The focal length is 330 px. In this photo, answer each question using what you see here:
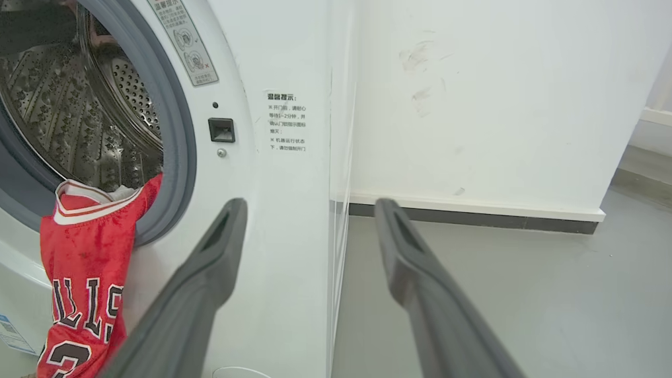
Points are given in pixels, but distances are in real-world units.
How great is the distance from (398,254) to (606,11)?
2.951 ft

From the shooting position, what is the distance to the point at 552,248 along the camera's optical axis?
35.31 inches

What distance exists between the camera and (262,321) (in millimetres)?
378

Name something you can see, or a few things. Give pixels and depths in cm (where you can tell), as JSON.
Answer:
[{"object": "steel drum", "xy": [64, 121], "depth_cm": 57.7}, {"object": "white scrap", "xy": [120, 190]}]

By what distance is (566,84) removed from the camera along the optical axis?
30.25 inches

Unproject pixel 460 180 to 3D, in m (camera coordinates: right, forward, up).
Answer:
(0.331, 0.905, 0.023)

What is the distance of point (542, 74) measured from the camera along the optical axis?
0.763 m

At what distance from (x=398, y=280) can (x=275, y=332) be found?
0.345m

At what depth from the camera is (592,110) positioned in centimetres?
79.0

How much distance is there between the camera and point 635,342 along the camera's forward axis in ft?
2.160

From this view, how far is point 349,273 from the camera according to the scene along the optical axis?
78.6 cm

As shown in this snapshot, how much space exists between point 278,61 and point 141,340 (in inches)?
8.17

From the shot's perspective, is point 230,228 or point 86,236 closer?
point 230,228

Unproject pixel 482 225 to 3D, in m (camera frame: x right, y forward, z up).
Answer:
(0.416, 0.966, -0.104)

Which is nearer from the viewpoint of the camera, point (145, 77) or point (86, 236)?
point (145, 77)

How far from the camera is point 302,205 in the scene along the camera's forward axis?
28.7 centimetres

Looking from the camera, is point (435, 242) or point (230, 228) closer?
point (230, 228)

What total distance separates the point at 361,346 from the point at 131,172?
58.7 centimetres
